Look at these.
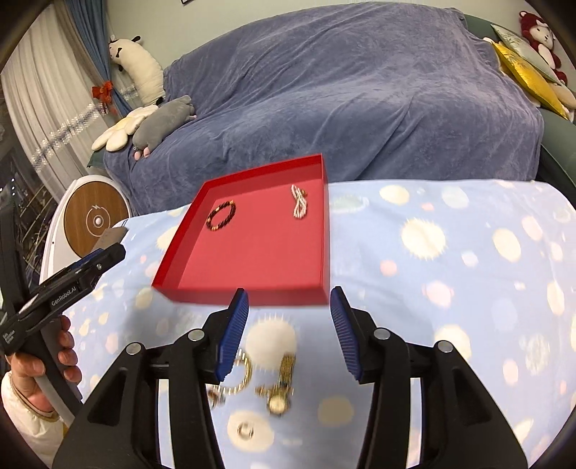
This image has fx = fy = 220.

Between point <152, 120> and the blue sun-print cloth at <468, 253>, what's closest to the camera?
The blue sun-print cloth at <468, 253>
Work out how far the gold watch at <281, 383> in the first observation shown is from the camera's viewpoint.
About 18.8 cm
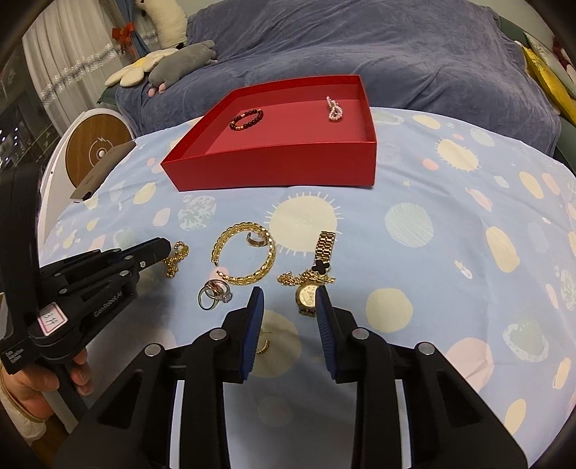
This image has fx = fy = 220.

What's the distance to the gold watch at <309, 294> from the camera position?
About 15.2 cm
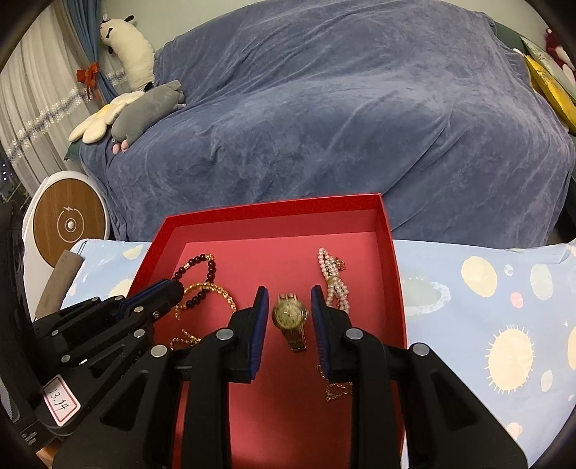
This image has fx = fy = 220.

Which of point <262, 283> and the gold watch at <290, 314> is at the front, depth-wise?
The gold watch at <290, 314>
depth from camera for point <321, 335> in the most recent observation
About 8.4 cm
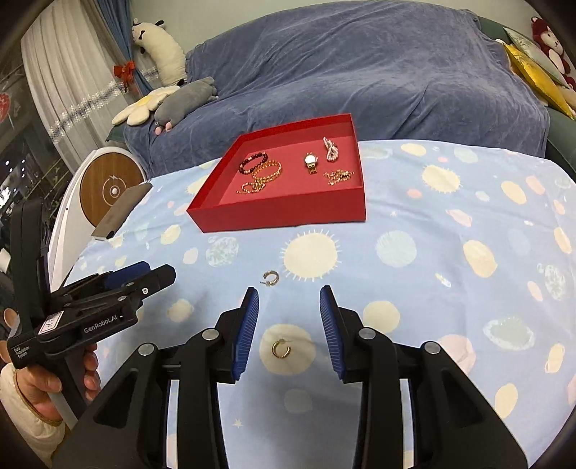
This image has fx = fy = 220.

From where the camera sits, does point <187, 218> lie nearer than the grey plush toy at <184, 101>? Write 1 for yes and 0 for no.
1
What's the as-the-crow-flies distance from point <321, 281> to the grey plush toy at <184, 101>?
About 129.1 cm
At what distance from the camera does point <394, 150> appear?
About 33.5 cm
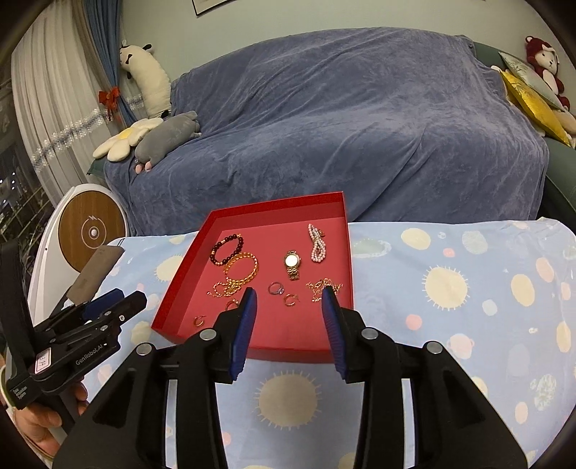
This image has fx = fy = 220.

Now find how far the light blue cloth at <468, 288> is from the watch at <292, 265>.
About 24.4 cm
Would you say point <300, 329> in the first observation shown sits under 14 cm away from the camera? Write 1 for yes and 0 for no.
0
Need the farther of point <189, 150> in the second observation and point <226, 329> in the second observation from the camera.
Point <189, 150> in the second observation
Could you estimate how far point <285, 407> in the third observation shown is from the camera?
About 13.1 cm
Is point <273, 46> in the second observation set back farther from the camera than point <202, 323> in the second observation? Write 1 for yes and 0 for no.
1
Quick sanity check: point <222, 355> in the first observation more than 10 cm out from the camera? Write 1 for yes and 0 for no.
0
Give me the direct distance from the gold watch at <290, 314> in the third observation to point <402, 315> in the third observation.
About 6.6 cm
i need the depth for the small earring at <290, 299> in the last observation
About 27.3 cm
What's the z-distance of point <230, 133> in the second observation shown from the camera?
About 33.4 cm
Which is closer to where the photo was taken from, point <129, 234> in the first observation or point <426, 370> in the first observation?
Point <426, 370> in the first observation
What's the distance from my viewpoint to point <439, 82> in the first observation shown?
About 57.7 cm
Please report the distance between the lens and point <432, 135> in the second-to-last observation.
About 61.7 cm
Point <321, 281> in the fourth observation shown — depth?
About 22.1 cm
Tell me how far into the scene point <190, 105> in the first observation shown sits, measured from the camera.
About 110.6 cm
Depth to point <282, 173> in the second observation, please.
About 21.0 cm
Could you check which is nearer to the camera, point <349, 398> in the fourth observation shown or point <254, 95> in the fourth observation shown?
Point <349, 398> in the fourth observation shown
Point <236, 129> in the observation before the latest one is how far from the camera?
About 85.6 cm
